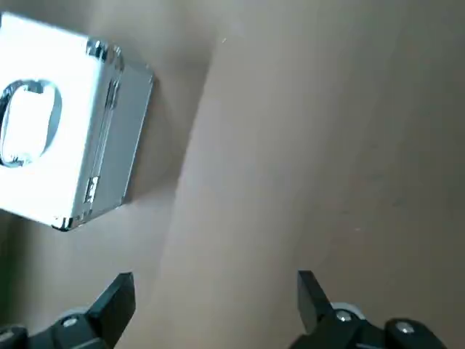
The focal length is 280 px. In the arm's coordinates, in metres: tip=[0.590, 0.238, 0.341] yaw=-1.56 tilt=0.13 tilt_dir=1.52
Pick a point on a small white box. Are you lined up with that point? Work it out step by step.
Small white box: at (75, 99)
Going straight down, the gripper lands at: (253, 186)
Error right in the image ≈ -0.206 m
Error up in the image ≈ 0.127 m
Image right, in the arm's axes = (cos(yaw), sin(yaw)) = (cos(-1.56), sin(-1.56)) = (0.011, -1.000)
Image up, in the arm's axes = (-sin(yaw), cos(yaw)) = (1.000, 0.011)
Move = error right × image right + error up × image up = -0.206 × (0.011, -1.000) + 0.127 × (1.000, 0.011) = (0.125, 0.207) m
Target = tip + move = (0.590, 0.238) + (0.125, 0.207) = (0.715, 0.445) m
Distance to move = √(0.125² + 0.207²) = 0.242 m
Lined up (within 0.02 m)? 0.242 ≥ 0.02, so no
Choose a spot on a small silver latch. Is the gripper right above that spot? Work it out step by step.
Small silver latch: at (92, 181)
Going straight down, the gripper lands at: (253, 186)
Error right in the image ≈ -0.214 m
Error up in the image ≈ 0.023 m
Image right, in the arm's axes = (cos(yaw), sin(yaw)) = (cos(-1.56), sin(-1.56)) = (0.011, -1.000)
Image up, in the arm's axes = (-sin(yaw), cos(yaw)) = (1.000, 0.011)
Move = error right × image right + error up × image up = -0.214 × (0.011, -1.000) + 0.023 × (1.000, 0.011) = (0.021, 0.214) m
Target = tip + move = (0.590, 0.238) + (0.021, 0.214) = (0.611, 0.452) m
Distance to move = √(0.021² + 0.214²) = 0.215 m
Lined up (within 0.02 m)? 0.215 ≥ 0.02, so no
